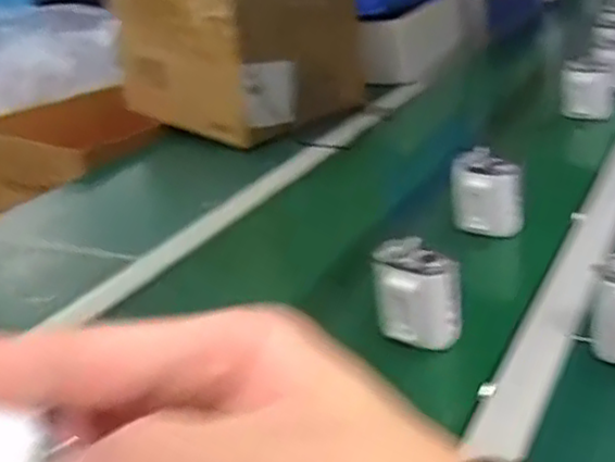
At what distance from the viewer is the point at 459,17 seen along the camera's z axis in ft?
4.976

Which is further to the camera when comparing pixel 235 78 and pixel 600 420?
pixel 235 78

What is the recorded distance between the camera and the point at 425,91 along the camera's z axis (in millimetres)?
1367

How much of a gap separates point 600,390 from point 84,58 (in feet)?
4.681

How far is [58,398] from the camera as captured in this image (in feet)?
0.604

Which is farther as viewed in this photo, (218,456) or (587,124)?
(587,124)

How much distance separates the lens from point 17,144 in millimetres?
1247

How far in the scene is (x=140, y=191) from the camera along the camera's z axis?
4.020 feet

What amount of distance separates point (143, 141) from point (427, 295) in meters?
0.735

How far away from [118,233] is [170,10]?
0.351m

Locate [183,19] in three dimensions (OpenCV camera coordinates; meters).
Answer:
(-0.188, -0.325, 1.171)

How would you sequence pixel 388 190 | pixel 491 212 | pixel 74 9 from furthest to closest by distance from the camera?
pixel 74 9
pixel 388 190
pixel 491 212

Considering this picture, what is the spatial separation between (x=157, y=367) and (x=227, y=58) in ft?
3.273

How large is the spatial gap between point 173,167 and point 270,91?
21.6 centimetres

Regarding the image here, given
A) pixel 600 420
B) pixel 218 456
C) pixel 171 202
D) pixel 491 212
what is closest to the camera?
pixel 218 456

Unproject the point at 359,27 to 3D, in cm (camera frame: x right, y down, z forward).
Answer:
(9.5, -37.1, 135.8)

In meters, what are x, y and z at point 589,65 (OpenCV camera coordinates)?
(0.432, -0.254, 1.103)

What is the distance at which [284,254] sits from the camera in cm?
96.8

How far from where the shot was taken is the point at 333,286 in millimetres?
990

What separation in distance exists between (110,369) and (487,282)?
2.293 ft

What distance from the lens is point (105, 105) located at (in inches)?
53.59

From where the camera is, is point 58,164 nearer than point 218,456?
No

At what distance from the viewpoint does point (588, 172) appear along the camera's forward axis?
117.6cm
